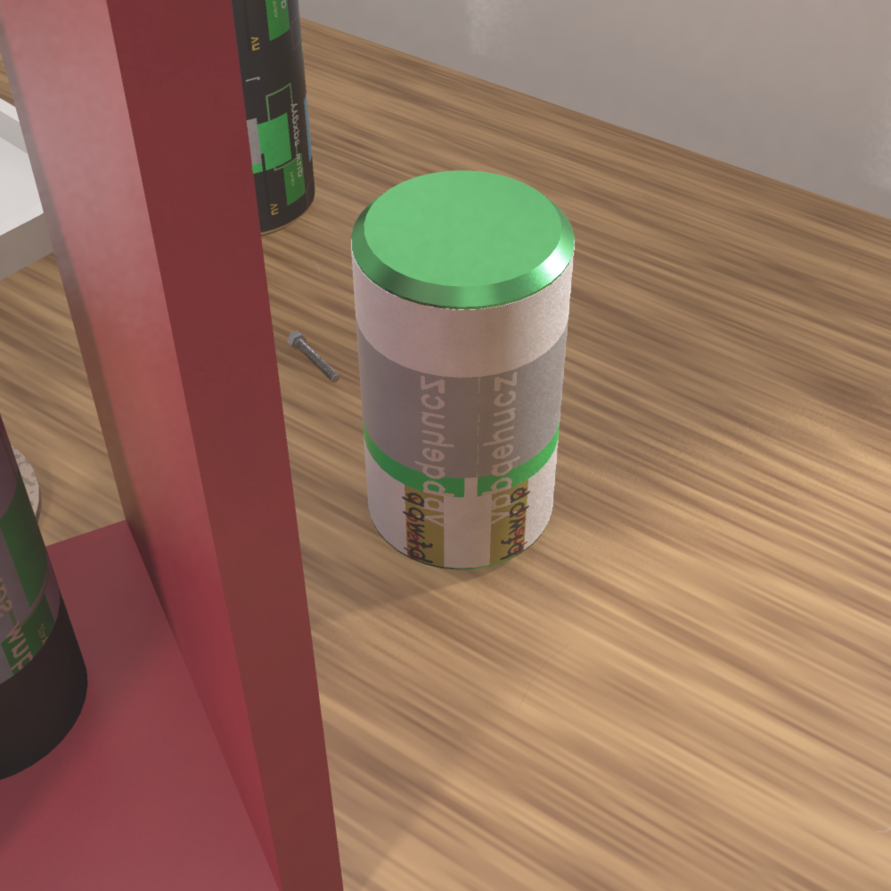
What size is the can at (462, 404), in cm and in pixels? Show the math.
Real size ≈ 13.2 cm
Opposite edges: (462, 170), (462, 568)
Size in the image = 568 − 170 = 398 px
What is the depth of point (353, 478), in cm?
47.4
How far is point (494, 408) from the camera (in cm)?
38.6
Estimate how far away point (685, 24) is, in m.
0.650
